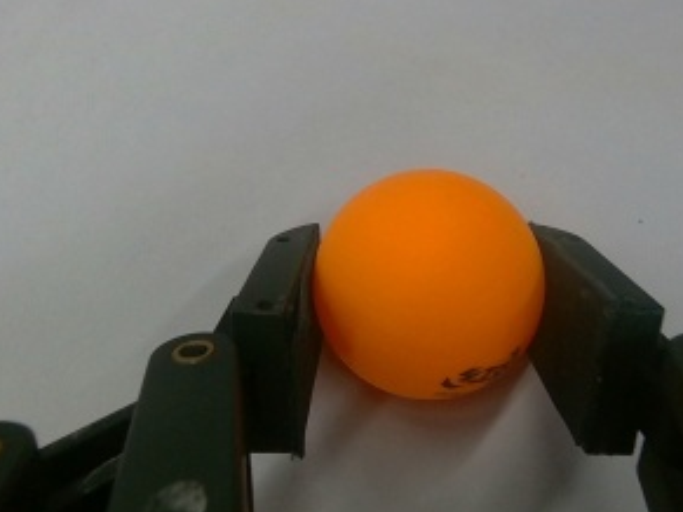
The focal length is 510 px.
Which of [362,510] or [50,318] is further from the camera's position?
[50,318]

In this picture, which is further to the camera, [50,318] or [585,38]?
[585,38]

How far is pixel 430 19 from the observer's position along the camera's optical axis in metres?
0.157

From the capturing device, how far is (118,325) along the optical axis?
4.45 inches

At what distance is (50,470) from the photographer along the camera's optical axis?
63 millimetres

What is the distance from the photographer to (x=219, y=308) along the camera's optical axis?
0.113 m

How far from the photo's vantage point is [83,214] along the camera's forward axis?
0.421 ft

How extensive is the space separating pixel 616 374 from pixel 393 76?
10.6 centimetres

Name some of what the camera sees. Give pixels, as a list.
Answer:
- orange ball (428, 283)

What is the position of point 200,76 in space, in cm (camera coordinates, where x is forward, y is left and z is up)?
(15.1, 4.1, 5.2)

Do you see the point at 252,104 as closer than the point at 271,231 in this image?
No

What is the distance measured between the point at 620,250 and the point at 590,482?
52mm

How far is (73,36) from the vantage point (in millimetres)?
163

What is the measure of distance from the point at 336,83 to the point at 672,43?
3.95 inches

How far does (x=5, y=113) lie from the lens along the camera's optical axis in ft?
0.485

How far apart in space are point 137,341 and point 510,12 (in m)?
0.142

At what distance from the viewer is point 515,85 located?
0.464 feet

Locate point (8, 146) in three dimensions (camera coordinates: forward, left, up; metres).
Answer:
(0.141, 0.089, 0.029)
